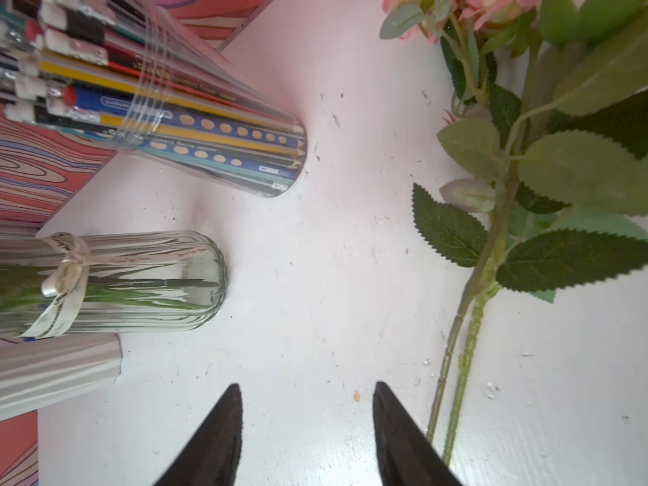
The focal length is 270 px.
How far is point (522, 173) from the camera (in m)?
0.13
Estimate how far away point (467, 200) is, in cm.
16.1
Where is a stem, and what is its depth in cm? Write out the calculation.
Location: (488, 294)
Opposite edges: (444, 444), (490, 285)
Span in pixels = √((490 - 444)² + (444 - 285)²) = 166 px
Real span ≈ 10.8 cm
Distance = focal length · real span / span in pixels = 270 · 10.8 / 166 = 17.6 cm
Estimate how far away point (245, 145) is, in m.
0.21
